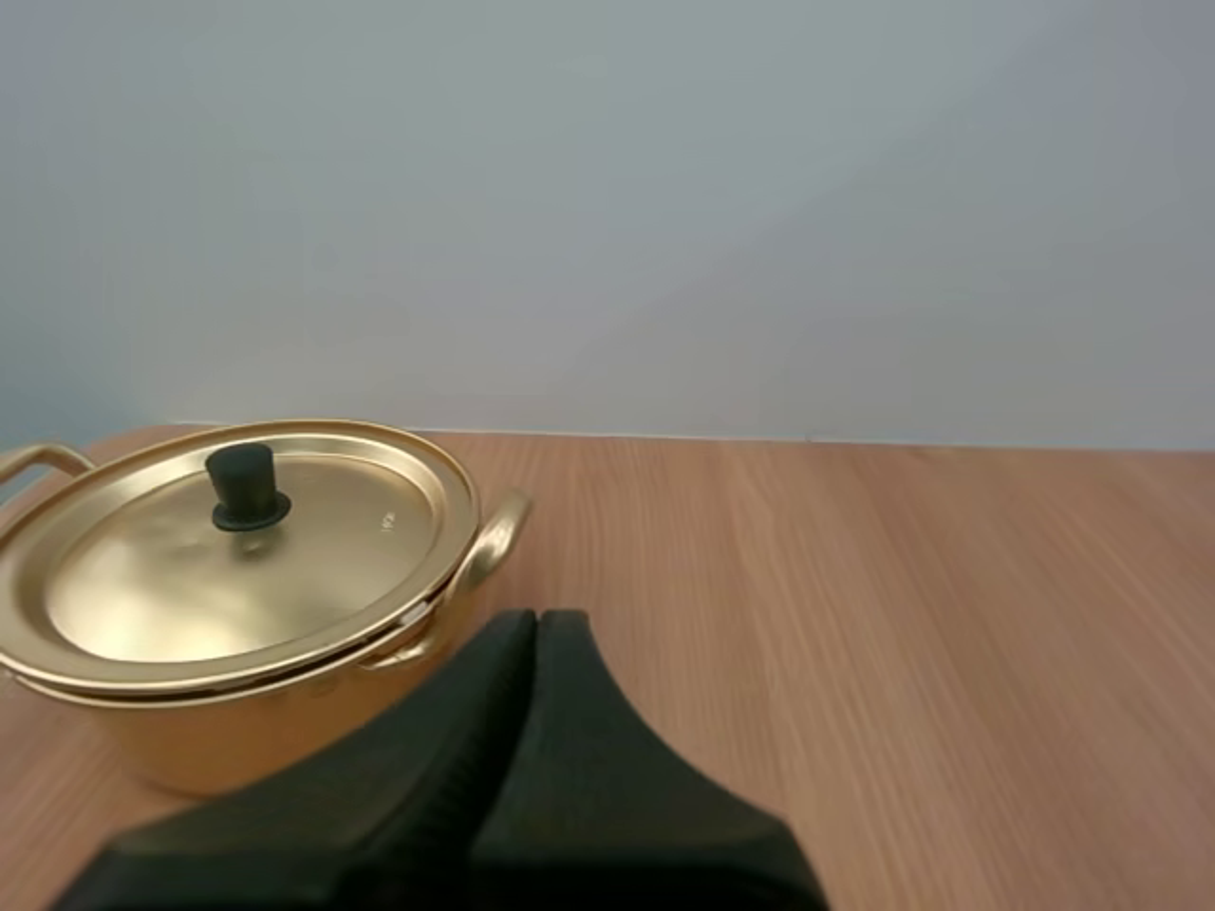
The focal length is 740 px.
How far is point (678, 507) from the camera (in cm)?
43.0
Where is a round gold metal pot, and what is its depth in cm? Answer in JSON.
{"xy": [224, 650], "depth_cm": 21.6}
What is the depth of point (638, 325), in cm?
46.9
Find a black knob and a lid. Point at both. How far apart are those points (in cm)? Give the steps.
Black knob: pixel (251, 503), depth ≈ 26.1 cm
Lid: pixel (224, 558), depth ≈ 24.8 cm
Difference across the image ≈ 1.8 cm
Depth difference = 26.1 − 24.8 = 1.3 cm
Total distance = √(difference across the image² + depth difference²) = √(1.8² + 1.3²) = 2.2 cm
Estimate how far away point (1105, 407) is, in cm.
49.3
